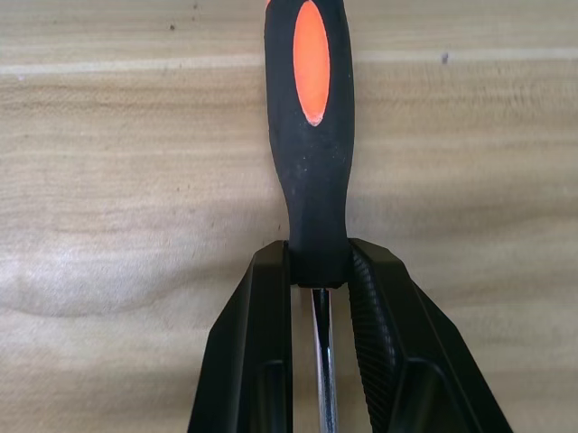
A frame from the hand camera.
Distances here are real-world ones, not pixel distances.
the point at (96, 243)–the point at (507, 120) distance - 13.9 centimetres
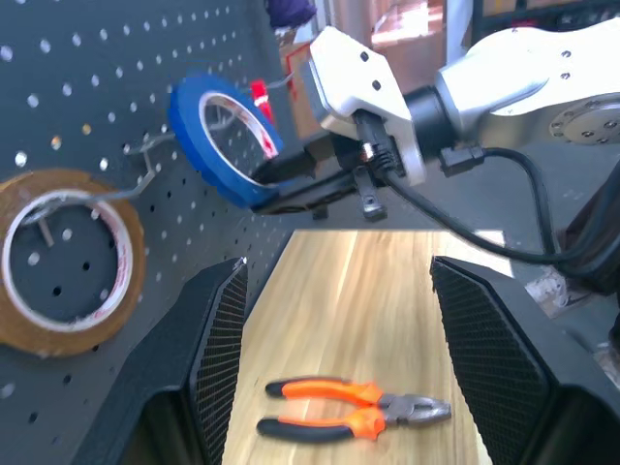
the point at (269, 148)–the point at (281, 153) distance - 6.3 centimetres
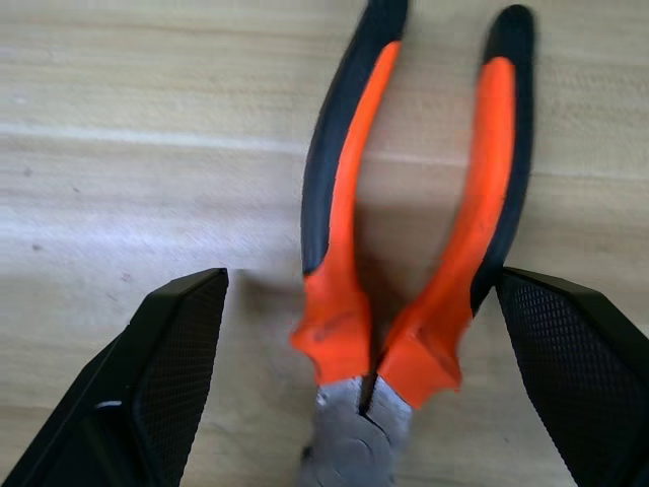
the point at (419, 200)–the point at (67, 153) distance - 9.7 centimetres
